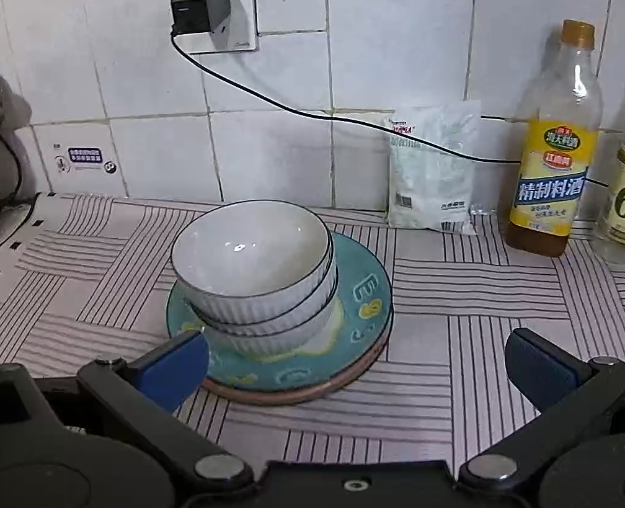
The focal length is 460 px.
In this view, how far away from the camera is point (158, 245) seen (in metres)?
0.541

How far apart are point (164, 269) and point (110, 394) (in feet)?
1.478

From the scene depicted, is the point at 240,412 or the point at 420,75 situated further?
the point at 420,75

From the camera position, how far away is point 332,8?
429 millimetres

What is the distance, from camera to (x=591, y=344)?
0.383 meters

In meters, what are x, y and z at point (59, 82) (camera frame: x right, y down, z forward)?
(-0.352, -0.225, 0.527)

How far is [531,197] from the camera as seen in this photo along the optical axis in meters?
0.455

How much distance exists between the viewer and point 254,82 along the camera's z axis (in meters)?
0.498

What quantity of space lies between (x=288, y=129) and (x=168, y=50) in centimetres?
17.6

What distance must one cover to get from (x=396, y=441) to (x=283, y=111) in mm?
374

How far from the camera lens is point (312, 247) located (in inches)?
14.35

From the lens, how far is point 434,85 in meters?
0.467

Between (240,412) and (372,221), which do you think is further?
(372,221)

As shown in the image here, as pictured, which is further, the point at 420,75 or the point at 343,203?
the point at 343,203

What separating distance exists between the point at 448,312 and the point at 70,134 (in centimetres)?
55.2

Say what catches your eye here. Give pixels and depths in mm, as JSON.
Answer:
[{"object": "wall socket", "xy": [240, 29], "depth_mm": 452}, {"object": "teal plate", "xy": [362, 296], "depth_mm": 416}, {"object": "white bag", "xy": [433, 166], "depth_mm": 479}]

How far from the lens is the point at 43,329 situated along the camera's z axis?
44.3 centimetres

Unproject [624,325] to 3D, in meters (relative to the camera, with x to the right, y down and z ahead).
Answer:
(0.320, 0.081, 0.392)
